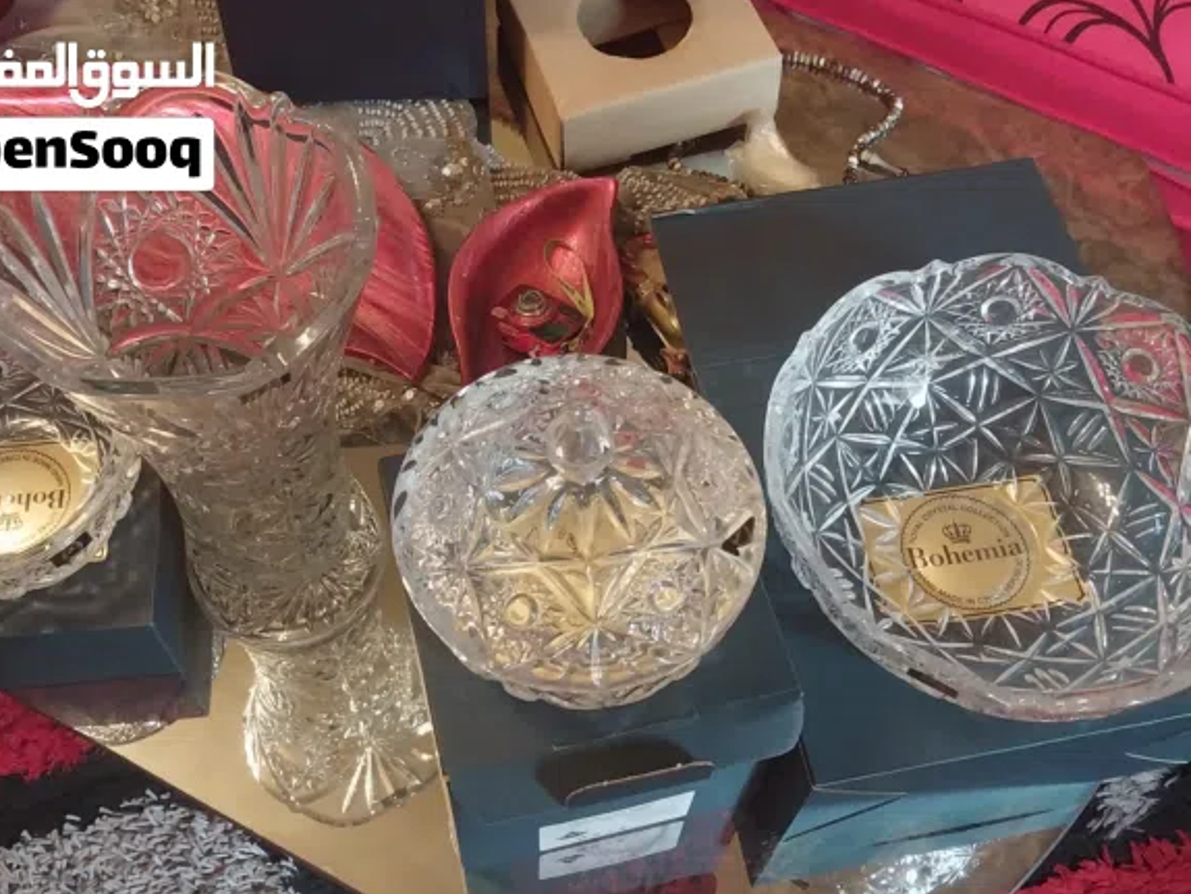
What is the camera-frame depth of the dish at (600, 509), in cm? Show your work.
Edges: (391, 530), (767, 530)
Physical size across the line of sight ≈ 14.7 cm
Size in pixels = 767 − 391 = 376 px
Focal length ≈ 1000 px
Depth = focal length × physical size / size in pixels = 1000 × 14.7 / 376 = 39.1 cm
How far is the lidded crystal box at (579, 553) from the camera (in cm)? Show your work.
Edges: (390, 532), (765, 532)
Physical size across the line of sight ≈ 14.6 cm
Size in pixels = 765 − 390 = 375 px
Depth = focal length × physical size / size in pixels = 1000 × 14.6 / 375 = 38.9 cm
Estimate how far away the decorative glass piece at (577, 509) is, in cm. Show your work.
Edges: (391, 530), (767, 530)
Physical size across the line of sight ≈ 14.7 cm
Size in pixels = 767 − 391 = 376 px
Depth = focal length × physical size / size in pixels = 1000 × 14.7 / 376 = 39.1 cm
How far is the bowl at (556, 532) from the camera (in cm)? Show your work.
Edges: (390, 532), (766, 532)
Physical size across the line of sight ≈ 14.7 cm
Size in pixels = 766 − 390 = 376 px
Depth = focal length × physical size / size in pixels = 1000 × 14.7 / 376 = 39.1 cm
